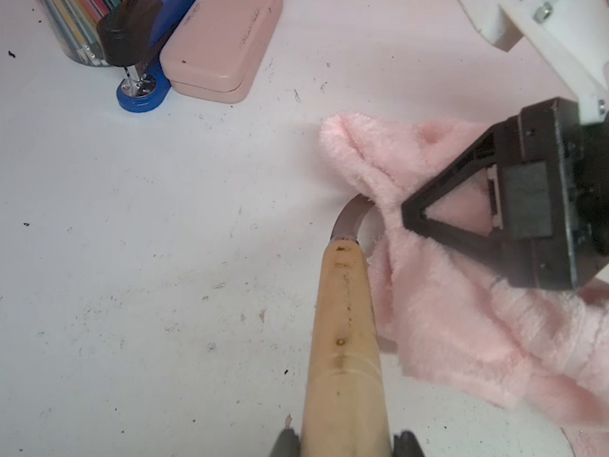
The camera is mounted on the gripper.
sensor-to-spot at (185, 260) distance = 26.1 cm
the spot at (62, 150) observed depth = 30.8 cm
straight-line distance the spot at (376, 418) to the spot at (185, 260) = 20.0 cm
lens-to-spot at (172, 159) distance = 30.5 cm
nearest to cam (the spot at (504, 369)|the spot at (93, 133)) = the spot at (504, 369)
the spot at (376, 418) compared to the spot at (509, 302), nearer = the spot at (376, 418)
